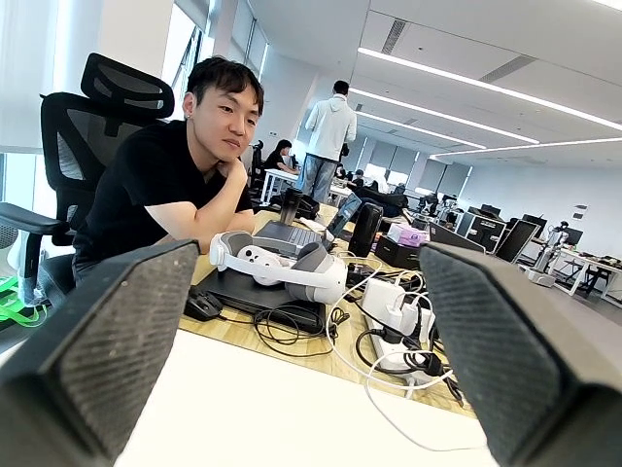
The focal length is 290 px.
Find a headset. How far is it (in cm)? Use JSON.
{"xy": [314, 277], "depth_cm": 57.9}
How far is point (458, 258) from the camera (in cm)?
7.6
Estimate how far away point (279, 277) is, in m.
0.59
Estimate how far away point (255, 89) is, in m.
0.73
